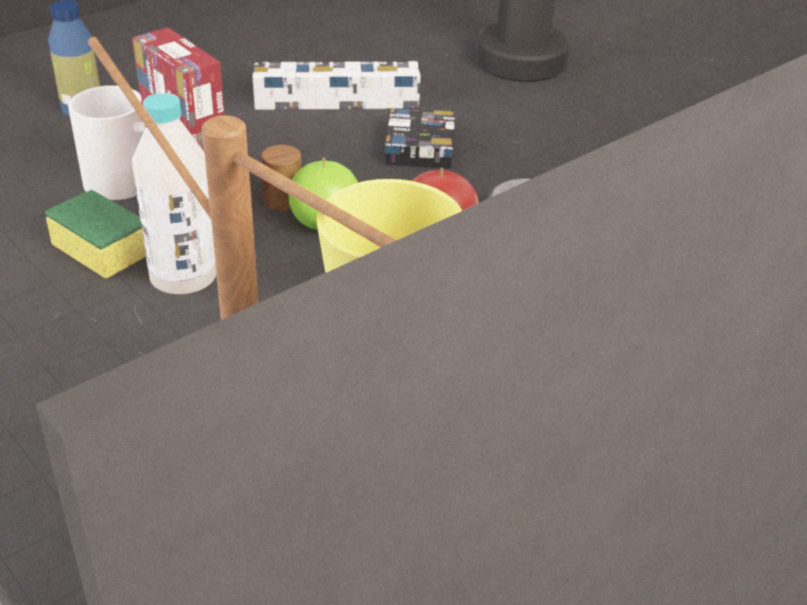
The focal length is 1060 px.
Input: Which is closer to the camera if you compare the sponge at (x=97, y=232) and the box at (x=420, y=139)?
Output: The sponge.
Input: Could you estimate how far the bottle at (x=71, y=53) is from the camera?
Output: 1.201 m.
Input: From the camera, how far is the spot at pixel (x=334, y=228)?
Output: 0.585 m.
Input: Measure the straight-line distance from the spot at pixel (x=42, y=45) to the sponge at (x=97, y=232).
Output: 0.525 m.
Input: Tell which is farther away: the spot at pixel (x=314, y=84) or the spot at pixel (x=119, y=257).
Output: The spot at pixel (x=314, y=84).
